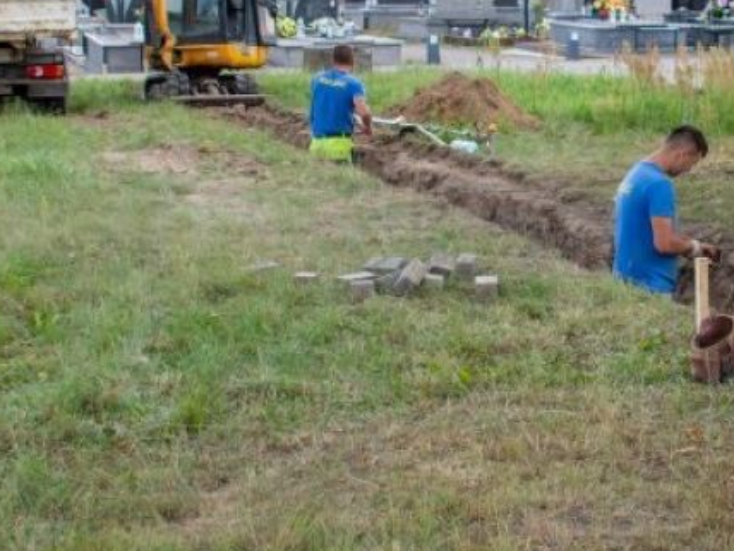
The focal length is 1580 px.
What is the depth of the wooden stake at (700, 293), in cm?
707.8
